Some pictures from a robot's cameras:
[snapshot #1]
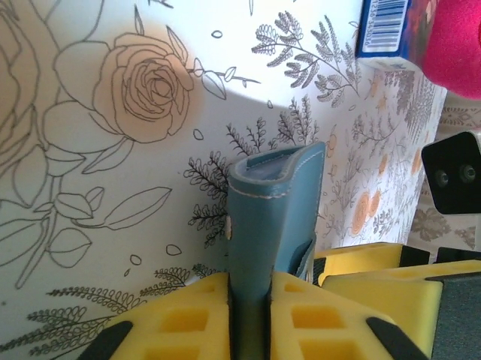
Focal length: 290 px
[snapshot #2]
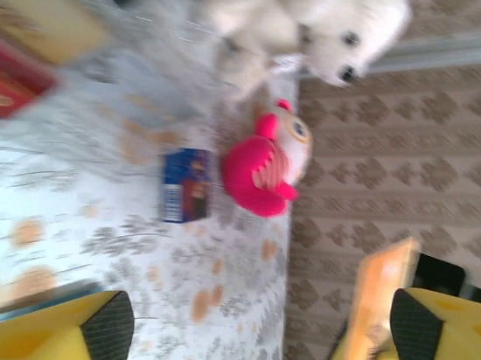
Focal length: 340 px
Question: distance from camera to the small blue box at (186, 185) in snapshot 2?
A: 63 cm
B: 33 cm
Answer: B

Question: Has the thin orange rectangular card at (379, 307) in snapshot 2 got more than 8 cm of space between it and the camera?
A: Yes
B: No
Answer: A

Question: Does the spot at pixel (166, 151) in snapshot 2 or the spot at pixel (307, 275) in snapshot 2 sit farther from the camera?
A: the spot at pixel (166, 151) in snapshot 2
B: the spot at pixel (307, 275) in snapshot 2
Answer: B

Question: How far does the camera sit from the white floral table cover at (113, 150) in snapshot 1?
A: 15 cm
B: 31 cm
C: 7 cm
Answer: C

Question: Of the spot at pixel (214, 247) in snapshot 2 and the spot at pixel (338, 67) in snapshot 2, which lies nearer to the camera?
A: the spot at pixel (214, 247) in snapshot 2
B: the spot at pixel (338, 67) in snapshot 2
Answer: B

